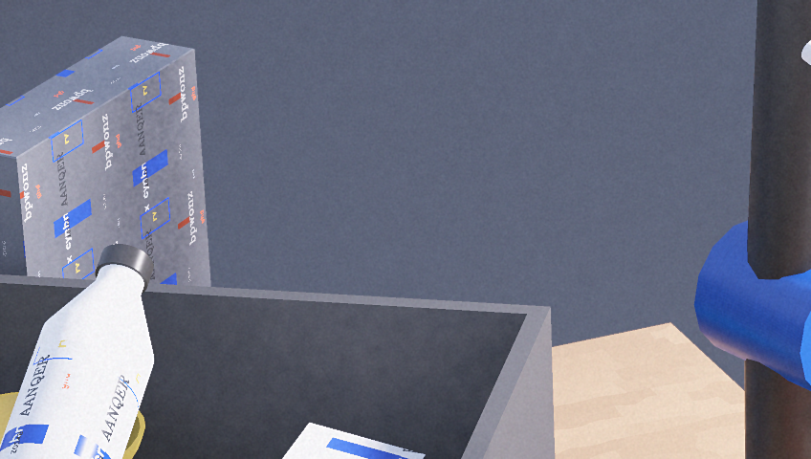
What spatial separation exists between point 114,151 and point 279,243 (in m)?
2.007

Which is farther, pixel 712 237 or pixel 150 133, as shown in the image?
pixel 712 237

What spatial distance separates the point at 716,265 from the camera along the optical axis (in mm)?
2254

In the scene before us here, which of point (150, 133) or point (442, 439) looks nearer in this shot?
point (442, 439)

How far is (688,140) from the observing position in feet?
14.828

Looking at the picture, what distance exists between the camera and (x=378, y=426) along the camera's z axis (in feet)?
7.135

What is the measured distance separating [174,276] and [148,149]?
95 millimetres

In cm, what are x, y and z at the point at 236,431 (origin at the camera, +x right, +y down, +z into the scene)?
(-9.8, 11.7, 219.7)

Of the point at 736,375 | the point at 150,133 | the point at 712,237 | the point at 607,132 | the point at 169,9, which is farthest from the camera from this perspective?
the point at 169,9

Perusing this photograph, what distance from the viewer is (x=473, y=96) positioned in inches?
184.10

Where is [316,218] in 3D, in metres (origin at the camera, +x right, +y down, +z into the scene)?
(-0.103, -0.013, 4.354)

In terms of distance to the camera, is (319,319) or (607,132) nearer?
(319,319)

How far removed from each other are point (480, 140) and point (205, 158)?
1.086ft

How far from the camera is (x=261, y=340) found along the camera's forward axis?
7.116 feet

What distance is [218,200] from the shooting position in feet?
14.481

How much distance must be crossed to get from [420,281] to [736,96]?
640 mm

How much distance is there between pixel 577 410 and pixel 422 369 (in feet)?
1.190

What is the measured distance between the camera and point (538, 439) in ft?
6.948

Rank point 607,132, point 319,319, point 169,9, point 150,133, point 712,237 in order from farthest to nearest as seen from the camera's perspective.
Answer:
point 169,9 → point 607,132 → point 712,237 → point 150,133 → point 319,319

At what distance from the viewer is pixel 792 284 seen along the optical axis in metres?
2.211

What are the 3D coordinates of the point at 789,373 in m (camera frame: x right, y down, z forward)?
(0.225, 0.084, 2.223)

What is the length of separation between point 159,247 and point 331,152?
2183 mm

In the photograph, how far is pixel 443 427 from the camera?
216.6 centimetres
